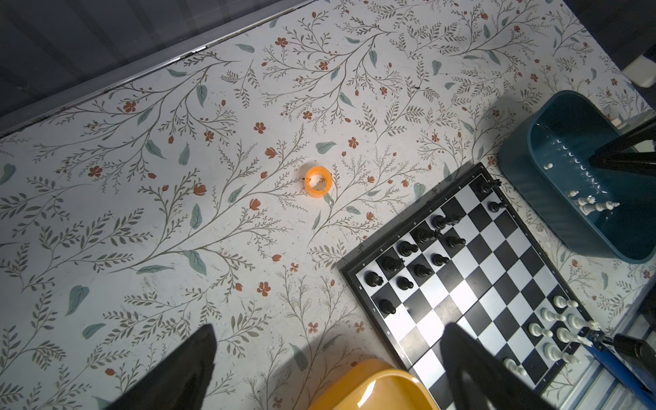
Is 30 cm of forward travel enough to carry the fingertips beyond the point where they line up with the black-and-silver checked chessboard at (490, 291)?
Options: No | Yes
Yes
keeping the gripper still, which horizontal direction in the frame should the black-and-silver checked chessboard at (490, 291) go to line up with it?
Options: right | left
left
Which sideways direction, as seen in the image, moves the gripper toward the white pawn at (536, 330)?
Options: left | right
right
